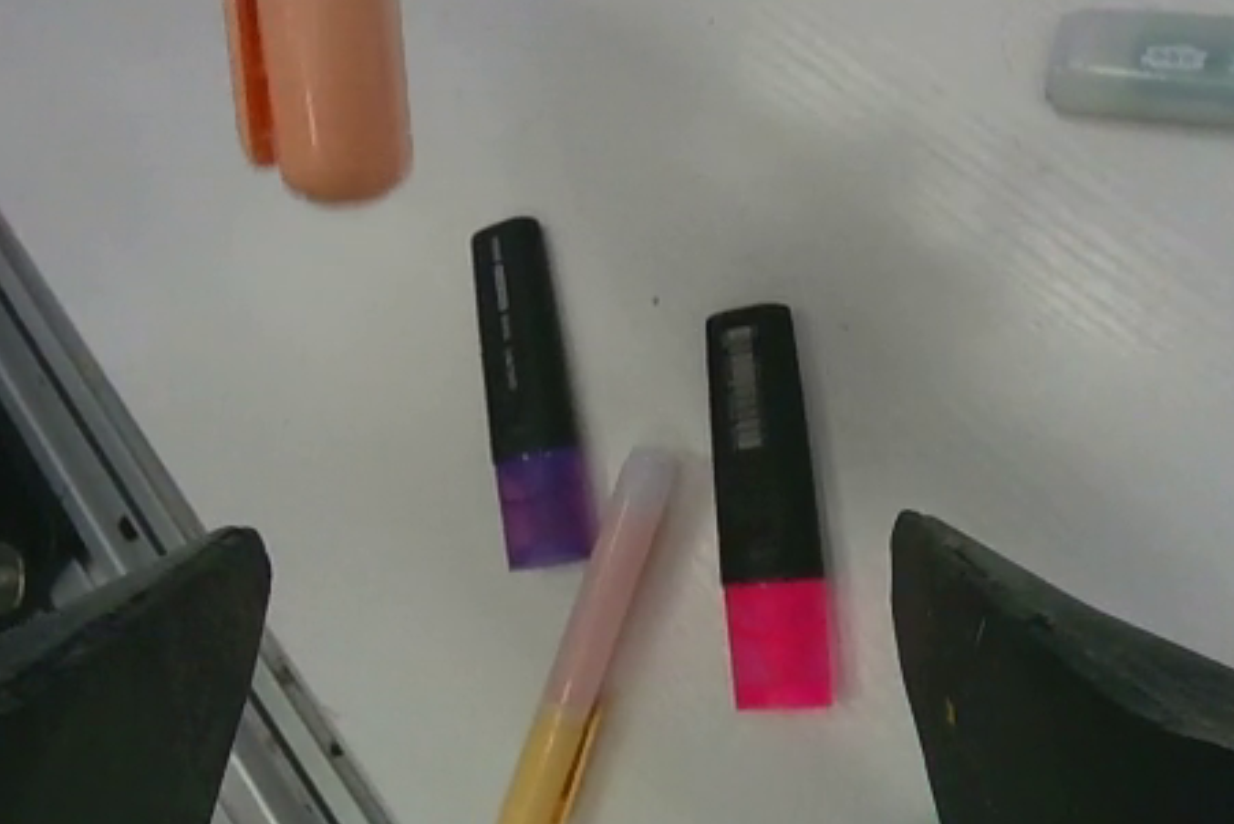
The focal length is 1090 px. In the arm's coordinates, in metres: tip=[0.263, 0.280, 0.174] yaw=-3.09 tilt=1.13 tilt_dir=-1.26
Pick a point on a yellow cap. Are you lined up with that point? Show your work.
Yellow cap: pixel (556, 751)
Where the gripper would land if it went straight down: (873, 571)
Gap right in the image ≈ -0.087 m
Gap up in the image ≈ -0.047 m
Image right, in the arm's axes = (cos(yaw), sin(yaw)) = (cos(-3.09), sin(-3.09)) = (-0.999, -0.052)
Image up, in the arm's axes = (-sin(yaw), cos(yaw)) = (0.052, -0.999)
Move = gap right × image right + gap up × image up = -0.087 × (-0.999, -0.052) + (-0.047) × (0.052, -0.999) = (0.084, 0.051) m
Goal = tip + move = (0.263, 0.280) + (0.084, 0.051) = (0.347, 0.331) m
Length of the move = √(0.084² + 0.051²) = 0.098 m
Lined up (within 0.02 m)? 0.098 ≥ 0.02, so no
